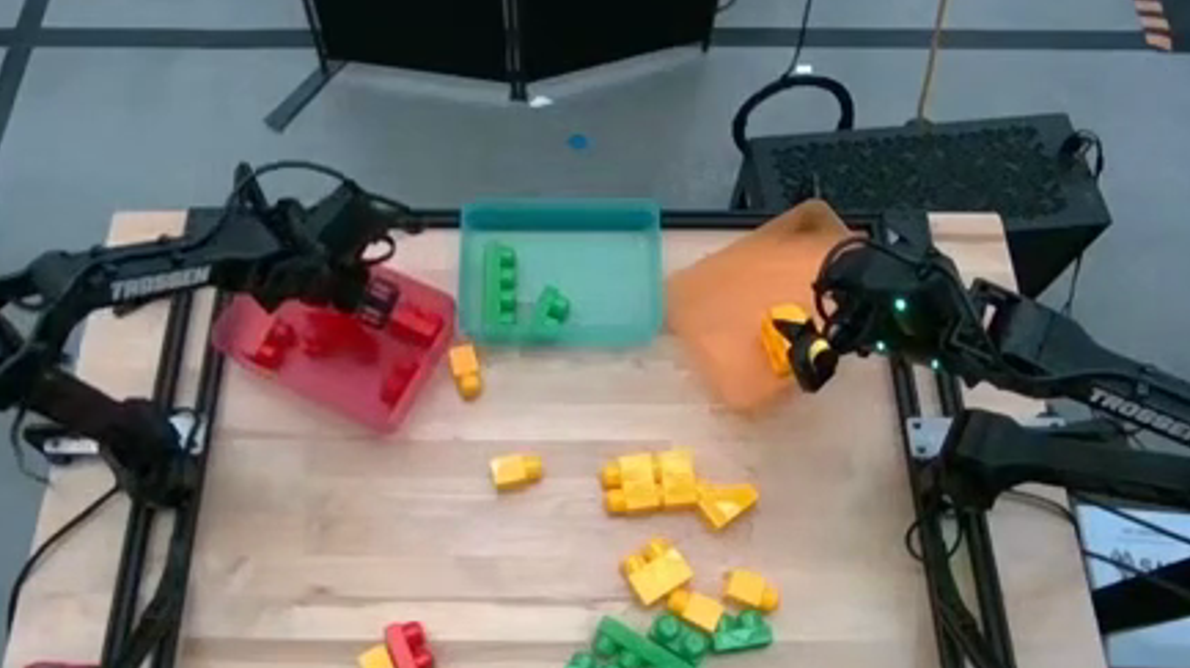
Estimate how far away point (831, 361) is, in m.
0.867
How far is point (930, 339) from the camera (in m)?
0.791
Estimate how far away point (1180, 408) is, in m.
0.701
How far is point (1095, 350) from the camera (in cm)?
73.1
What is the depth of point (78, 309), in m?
0.699
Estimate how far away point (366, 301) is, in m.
0.995
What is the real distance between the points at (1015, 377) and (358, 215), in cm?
62.1
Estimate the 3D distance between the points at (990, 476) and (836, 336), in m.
0.218
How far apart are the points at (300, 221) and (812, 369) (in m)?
0.524
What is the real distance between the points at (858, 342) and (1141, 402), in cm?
24.0
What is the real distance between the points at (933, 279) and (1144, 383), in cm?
18.7
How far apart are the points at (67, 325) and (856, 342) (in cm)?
71.3
